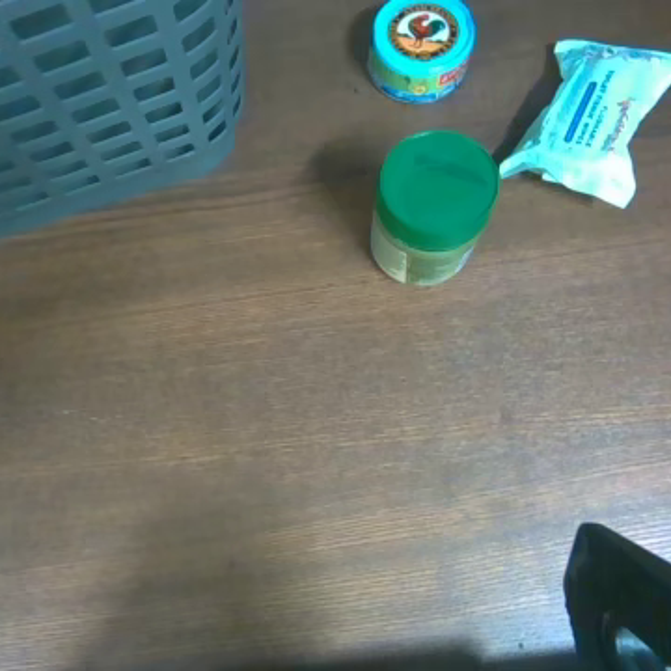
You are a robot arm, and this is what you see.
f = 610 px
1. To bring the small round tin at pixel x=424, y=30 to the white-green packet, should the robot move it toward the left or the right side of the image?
right
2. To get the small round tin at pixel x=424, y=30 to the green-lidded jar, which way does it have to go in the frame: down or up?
down
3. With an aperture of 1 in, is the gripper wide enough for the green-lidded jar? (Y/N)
N.
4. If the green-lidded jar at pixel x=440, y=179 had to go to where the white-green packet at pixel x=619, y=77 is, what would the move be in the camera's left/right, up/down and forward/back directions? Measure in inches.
5.5 right; 3.3 up; 2.4 forward
